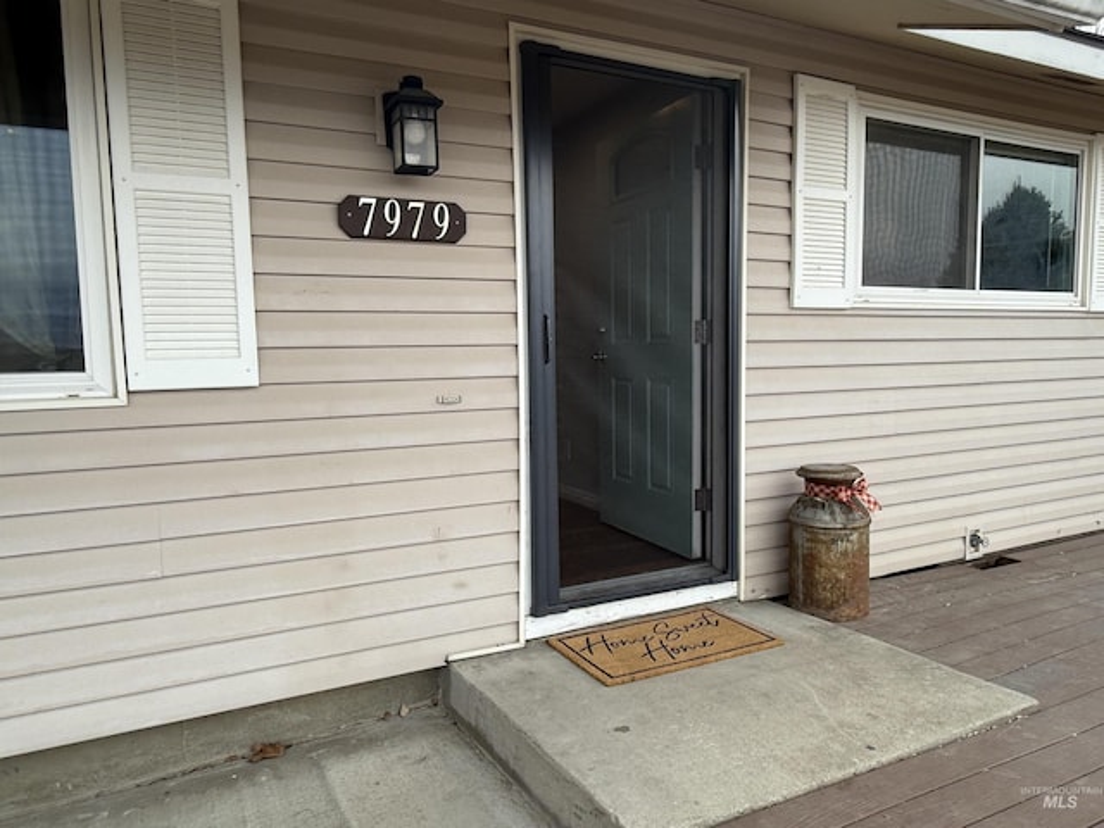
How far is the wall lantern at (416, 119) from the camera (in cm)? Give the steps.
Opposite edges: (412, 75), (412, 175)
Actual size ≈ 29.8 cm
Size in the image = 175 − 75 = 100 px
Focal length ≈ 750 px
Distance = focal length × actual size ÷ size in the image = 750 × 29.8 ÷ 100 = 223.5 cm
